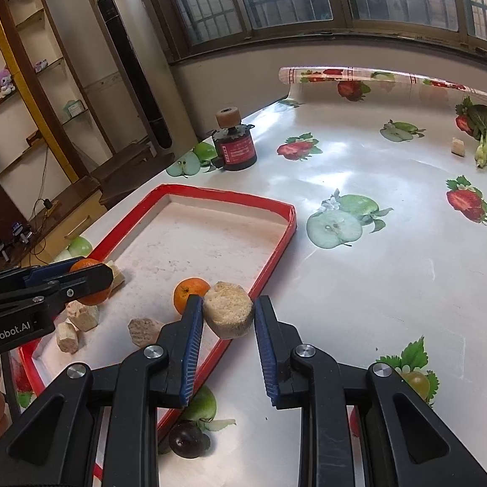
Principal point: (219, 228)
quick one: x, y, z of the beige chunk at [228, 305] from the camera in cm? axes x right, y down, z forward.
(0.1, 3.3, 11.8)
